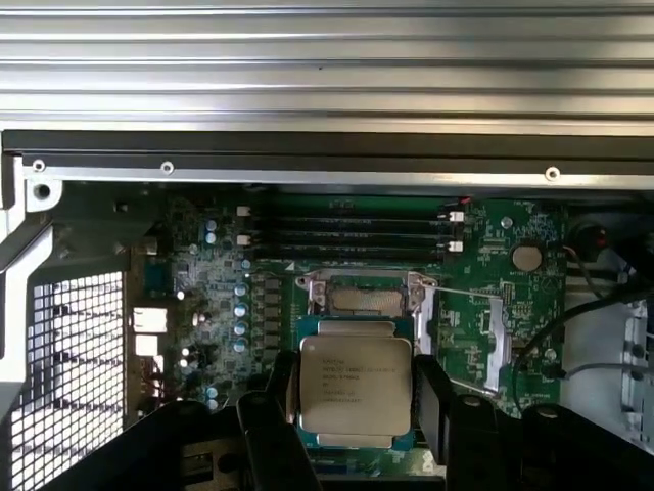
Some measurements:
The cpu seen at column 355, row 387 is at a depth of 5.6 inches.
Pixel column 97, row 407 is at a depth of 12.7 inches.
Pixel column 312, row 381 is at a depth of 5.7 inches.
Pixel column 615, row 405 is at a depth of 12.0 inches.
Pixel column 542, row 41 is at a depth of 12.1 inches.
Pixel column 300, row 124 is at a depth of 12.5 inches.
